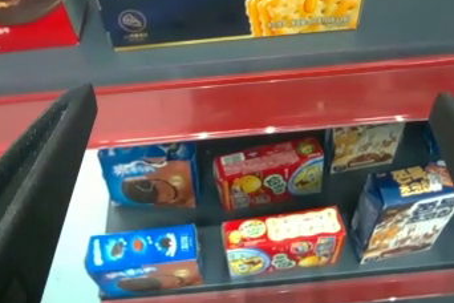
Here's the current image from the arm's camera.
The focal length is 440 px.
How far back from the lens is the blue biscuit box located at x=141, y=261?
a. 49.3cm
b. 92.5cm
a. 49.3cm
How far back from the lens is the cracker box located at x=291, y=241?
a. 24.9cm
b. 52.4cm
b. 52.4cm
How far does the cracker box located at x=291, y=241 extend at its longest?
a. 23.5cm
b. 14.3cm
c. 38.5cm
b. 14.3cm
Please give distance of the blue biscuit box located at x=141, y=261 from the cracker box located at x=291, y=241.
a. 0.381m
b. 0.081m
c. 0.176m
c. 0.176m
